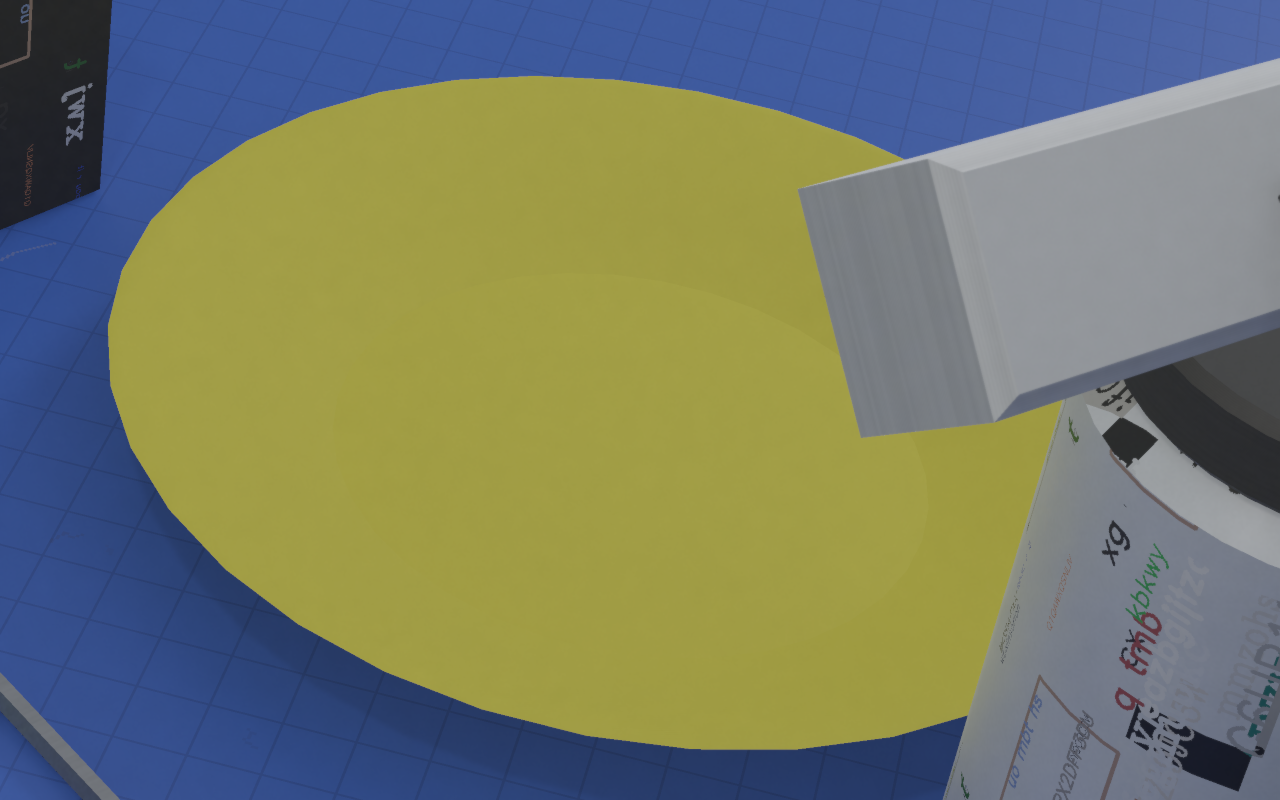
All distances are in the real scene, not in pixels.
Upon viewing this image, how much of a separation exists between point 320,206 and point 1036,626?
0.23m

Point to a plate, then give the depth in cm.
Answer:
(563, 417), 66.0 cm

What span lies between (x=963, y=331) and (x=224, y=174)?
395 mm

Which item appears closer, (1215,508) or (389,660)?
(1215,508)

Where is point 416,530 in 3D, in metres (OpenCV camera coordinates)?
(-0.043, 0.025, 0.625)

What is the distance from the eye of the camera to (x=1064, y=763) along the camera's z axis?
0.51 metres

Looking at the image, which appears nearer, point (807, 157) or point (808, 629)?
point (808, 629)

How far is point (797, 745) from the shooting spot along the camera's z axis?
1.849ft

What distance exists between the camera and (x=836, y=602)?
0.63m

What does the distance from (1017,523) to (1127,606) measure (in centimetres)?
16.0

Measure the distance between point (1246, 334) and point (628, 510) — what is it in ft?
1.09

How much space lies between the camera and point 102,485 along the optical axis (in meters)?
0.63

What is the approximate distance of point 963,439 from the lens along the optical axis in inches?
26.36

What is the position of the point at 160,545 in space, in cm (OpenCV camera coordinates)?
(-9.1, 2.8, 61.6)

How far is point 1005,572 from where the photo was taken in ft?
2.07

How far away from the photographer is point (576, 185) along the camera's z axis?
71.1 cm

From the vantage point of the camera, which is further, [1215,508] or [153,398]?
[153,398]

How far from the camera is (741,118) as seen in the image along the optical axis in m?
0.72
